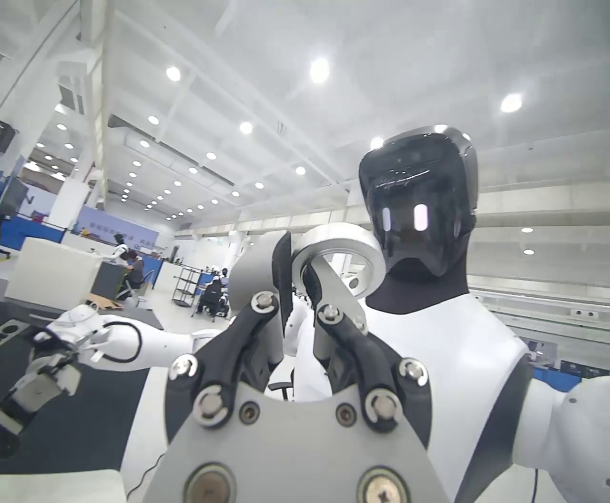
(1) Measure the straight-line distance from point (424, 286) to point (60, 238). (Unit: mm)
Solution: 7457 mm
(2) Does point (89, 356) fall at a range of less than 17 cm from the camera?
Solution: no
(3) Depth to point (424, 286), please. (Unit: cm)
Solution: 34.4 cm
